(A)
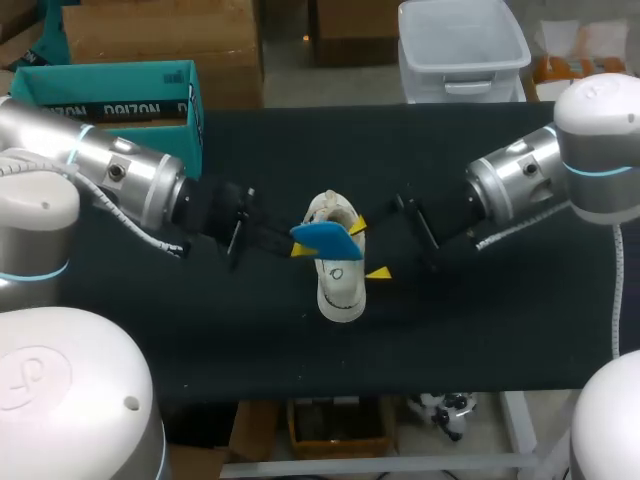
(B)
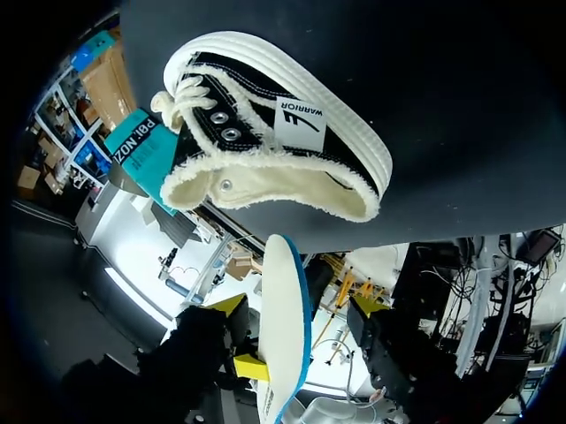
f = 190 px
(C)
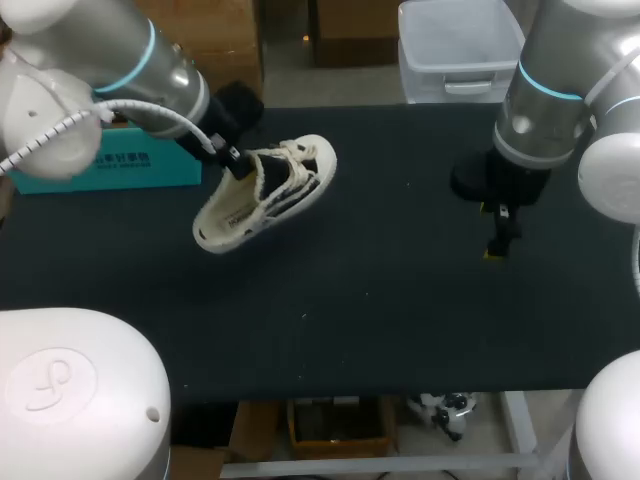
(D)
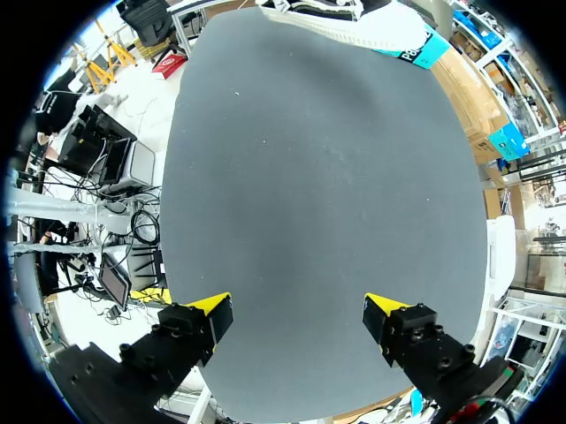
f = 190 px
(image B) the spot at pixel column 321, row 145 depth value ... 4.4 in
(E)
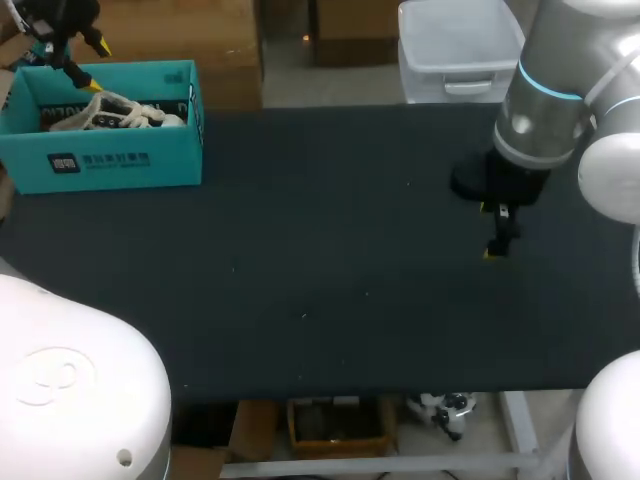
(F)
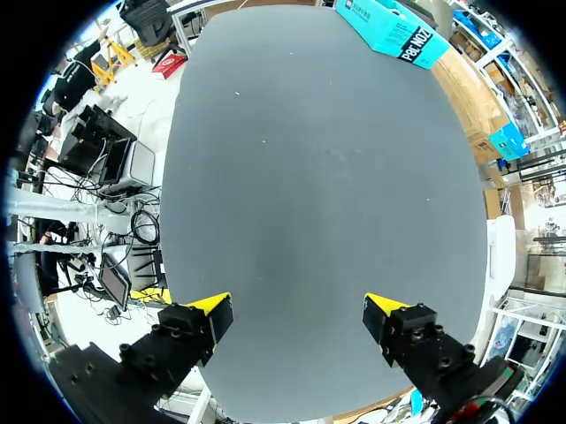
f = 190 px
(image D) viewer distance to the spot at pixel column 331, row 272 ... 9.4 in
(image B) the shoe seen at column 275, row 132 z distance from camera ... 4.0 in
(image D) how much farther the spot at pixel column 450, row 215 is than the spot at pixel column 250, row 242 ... 1.5 in
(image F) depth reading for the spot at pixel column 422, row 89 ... 11.5 in
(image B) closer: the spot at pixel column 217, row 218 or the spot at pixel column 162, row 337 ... the spot at pixel column 217, row 218
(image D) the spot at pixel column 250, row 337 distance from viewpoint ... 8.8 in
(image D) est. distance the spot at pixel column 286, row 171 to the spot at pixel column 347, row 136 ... 4.4 in
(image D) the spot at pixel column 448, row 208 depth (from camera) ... 10.6 in
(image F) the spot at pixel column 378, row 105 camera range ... 10.5 in
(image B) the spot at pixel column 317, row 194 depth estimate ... 6.9 in
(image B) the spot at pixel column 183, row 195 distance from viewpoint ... 4.5 in
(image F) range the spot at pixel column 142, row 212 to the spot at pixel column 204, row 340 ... 41.8 in
